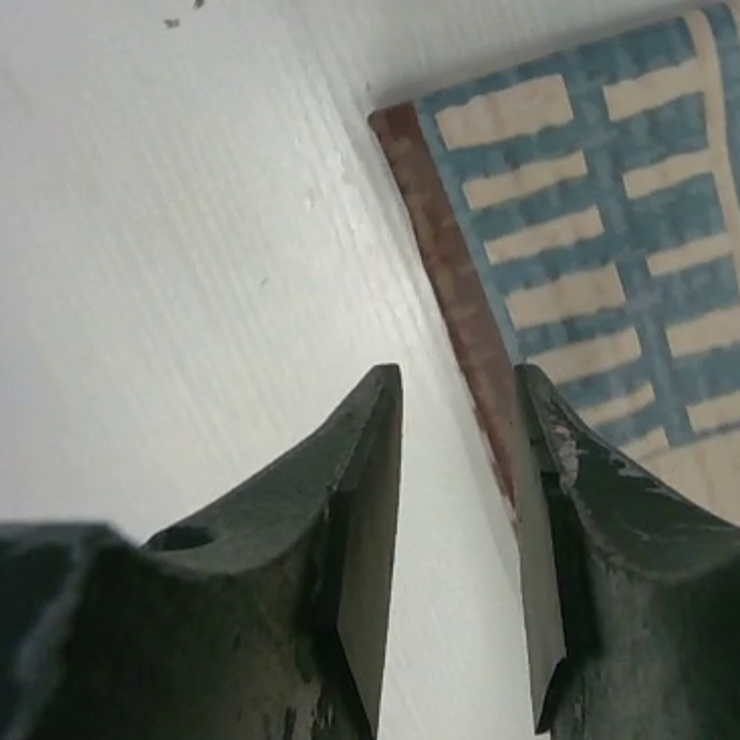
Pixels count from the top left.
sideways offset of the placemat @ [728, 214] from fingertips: Right 7.4 centimeters
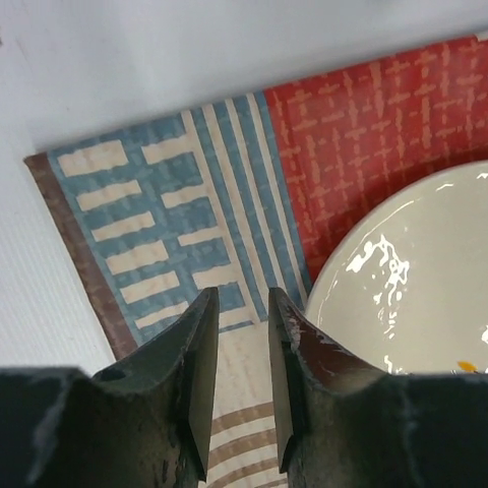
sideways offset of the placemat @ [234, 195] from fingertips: Left 0.4 centimeters
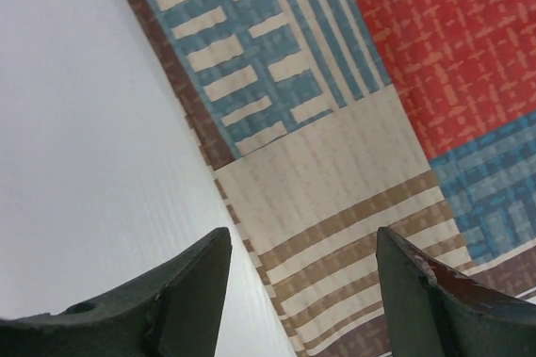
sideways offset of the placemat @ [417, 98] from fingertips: Right 7.4 centimeters
